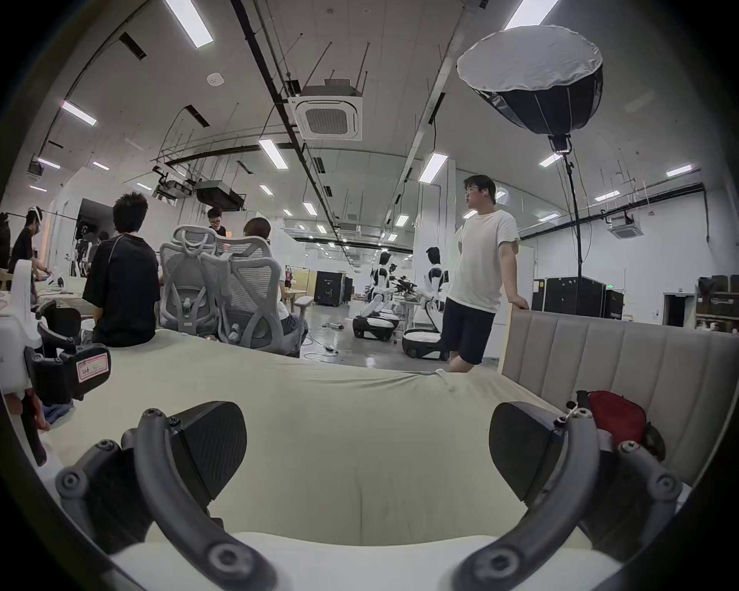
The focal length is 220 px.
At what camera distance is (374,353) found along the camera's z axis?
2.901 metres

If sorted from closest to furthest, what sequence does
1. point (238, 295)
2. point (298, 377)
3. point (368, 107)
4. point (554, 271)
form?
1. point (298, 377)
2. point (238, 295)
3. point (368, 107)
4. point (554, 271)

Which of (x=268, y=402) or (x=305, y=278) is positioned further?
(x=305, y=278)

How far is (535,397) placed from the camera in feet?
2.146

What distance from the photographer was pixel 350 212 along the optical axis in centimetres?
814.4

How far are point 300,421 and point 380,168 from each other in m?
7.071

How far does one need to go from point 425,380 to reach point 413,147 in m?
4.897

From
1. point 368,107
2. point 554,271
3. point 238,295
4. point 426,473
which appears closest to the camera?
point 426,473

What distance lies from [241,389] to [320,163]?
24.009 feet

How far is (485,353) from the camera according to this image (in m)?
2.803

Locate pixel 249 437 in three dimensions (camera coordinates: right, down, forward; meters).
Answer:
(-0.270, 0.320, 0.378)

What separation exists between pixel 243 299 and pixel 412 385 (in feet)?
3.029

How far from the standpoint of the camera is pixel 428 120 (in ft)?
10.606

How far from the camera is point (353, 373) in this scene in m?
0.886

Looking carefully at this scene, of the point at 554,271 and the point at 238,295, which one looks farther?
the point at 554,271

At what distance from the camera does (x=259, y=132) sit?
4031mm

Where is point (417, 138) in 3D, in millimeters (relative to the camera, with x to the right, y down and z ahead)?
(995, -3304, 3777)

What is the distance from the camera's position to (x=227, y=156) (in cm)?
519.9

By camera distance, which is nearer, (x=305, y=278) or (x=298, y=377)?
(x=298, y=377)

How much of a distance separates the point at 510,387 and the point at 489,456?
0.527m

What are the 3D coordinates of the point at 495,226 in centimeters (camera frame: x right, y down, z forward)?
(76.3, -42.4, 115.1)

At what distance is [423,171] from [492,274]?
3.723 metres

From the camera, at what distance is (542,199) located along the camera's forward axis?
5.655m
